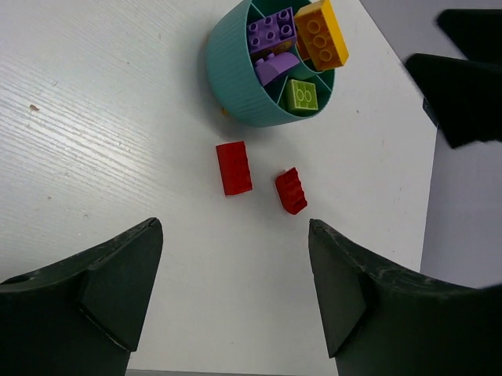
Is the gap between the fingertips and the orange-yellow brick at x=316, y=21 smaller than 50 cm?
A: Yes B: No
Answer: A
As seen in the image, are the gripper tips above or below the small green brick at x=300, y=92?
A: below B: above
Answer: A
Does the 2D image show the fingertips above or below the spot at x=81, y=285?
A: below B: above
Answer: B
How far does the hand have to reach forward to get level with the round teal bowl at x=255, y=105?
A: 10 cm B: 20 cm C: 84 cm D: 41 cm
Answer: B
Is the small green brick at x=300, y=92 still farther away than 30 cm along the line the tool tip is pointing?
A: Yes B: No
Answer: B
